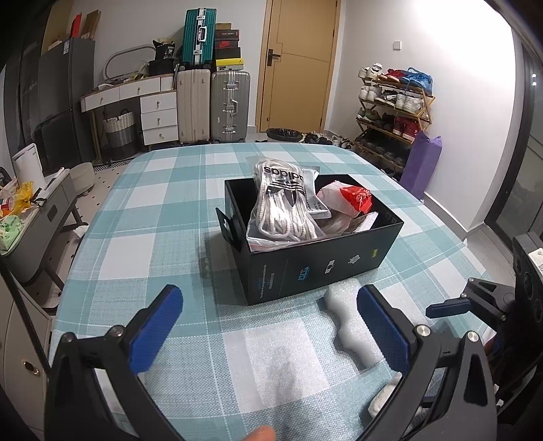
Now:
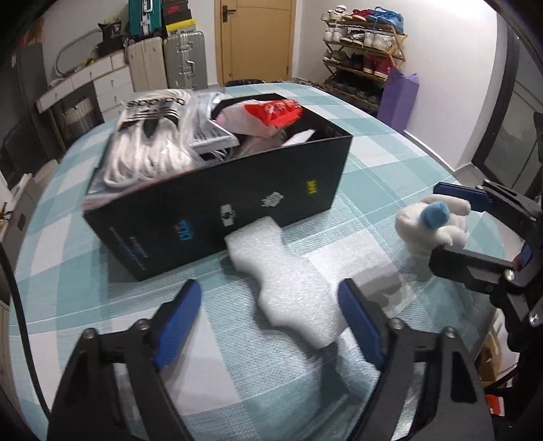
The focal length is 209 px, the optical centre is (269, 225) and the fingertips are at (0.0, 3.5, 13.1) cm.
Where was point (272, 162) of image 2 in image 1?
[362, 238]
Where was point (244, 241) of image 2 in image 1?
[340, 291]
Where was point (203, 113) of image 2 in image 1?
[309, 188]
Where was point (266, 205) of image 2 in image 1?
[350, 262]
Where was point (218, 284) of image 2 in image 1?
[313, 315]
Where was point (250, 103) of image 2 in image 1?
[341, 187]
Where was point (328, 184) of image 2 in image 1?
[382, 252]
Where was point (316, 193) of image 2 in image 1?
[375, 257]
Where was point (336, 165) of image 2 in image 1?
[390, 241]
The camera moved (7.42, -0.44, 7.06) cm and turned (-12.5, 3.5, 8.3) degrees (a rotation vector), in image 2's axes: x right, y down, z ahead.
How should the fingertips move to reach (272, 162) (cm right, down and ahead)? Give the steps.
Same point in image 1: (362, 238)
Lens distortion: too large to triangulate
Depth ≈ 11.6 cm
Right of the camera = (x − centre x) × depth / focal length = (272 − 269) × 11.6 / 209 = 0.2 cm
Down from the camera = (y − centre y) × depth / focal length = (162 − 225) × 11.6 / 209 = -3.5 cm
From the fingertips = (right, down, depth) − fingertips = (0.2, -3.5, 11.6) − (0.0, 3.5, 13.1) = (0.2, -7.0, -1.5) cm
Between the fingers? no
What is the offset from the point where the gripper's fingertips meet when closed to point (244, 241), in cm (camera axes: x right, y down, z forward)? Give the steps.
Same point in image 1: (340, 291)
Lens distortion: small
Without the rotation = (340, 291) rotated by (12.5, -3.5, -8.3) degrees = (329, 233)
Shift in x = 329 − 244 = 85 px
Pixels from centre = 329 − 269 = 60 px
Depth = (focal length × move right − pixels from centre × move ahead) / shift = (209 × 7.42 − 60 × 7.06) / 85 = (1550.78 − 423.6) / 85 = 1127.18 / 85 = 13.3 cm
Right of the camera = (x − centre x) × depth / focal length = (244 − 269) × 13.3 / 209 = -1.6 cm
Down from the camera = (y − centre y) × depth / focal length = (241 − 225) × 13.3 / 209 = 1.0 cm
From the fingertips = (right, down, depth) − fingertips = (-1.6, 1.0, 13.3) − (0.0, 3.5, 13.1) = (-1.6, -2.5, 0.2) cm
Between the fingers? no
